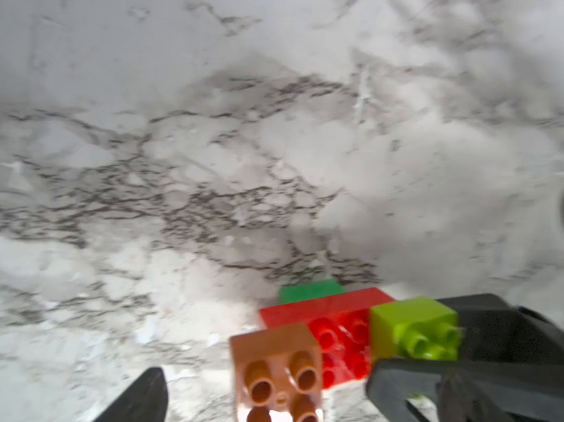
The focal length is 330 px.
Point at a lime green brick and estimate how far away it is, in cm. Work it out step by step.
Position in the image: (413, 328)
Endpoints: (370, 329), (458, 328)
Span in pixels = √((458 - 370)² + (329 - 328)²) = 88 px
Physical span ≈ 3.6 cm
Distance = focal length · physical span / span in pixels = 330 · 3.6 / 88 = 13.5 cm
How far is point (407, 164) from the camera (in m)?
0.20
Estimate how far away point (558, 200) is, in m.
0.14
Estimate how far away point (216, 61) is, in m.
0.16
